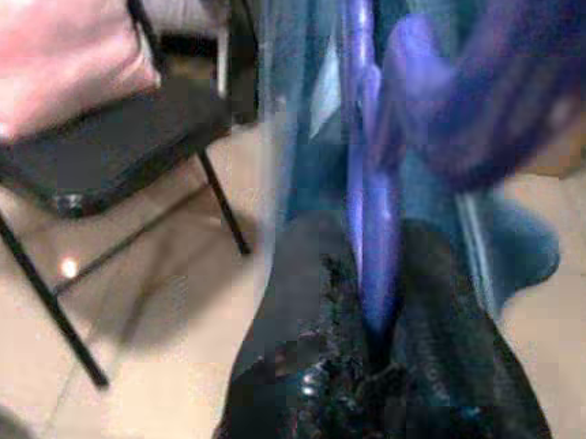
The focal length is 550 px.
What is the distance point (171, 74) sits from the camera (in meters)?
0.981

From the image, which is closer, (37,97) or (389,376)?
(389,376)

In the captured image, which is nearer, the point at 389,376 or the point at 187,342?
the point at 389,376

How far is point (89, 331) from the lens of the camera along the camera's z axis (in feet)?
3.474

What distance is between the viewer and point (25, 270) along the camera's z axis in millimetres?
877

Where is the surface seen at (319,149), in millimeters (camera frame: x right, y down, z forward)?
(6, -15, 116)

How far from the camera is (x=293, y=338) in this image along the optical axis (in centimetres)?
6.2

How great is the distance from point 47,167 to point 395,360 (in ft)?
2.719

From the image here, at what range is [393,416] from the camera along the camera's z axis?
0.199ft

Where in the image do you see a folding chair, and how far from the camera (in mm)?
[87, 142], 841 mm

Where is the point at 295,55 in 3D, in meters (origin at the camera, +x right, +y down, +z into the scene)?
(0.000, -0.037, 0.124)

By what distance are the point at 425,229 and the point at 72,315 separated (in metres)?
1.118

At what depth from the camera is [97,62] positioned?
2.884 feet

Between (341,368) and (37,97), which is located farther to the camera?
(37,97)

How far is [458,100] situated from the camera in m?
0.060

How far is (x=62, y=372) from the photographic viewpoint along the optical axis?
99.2 centimetres

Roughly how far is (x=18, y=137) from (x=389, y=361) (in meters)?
0.893

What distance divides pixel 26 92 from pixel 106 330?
46.5 cm

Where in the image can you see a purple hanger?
(360,87)
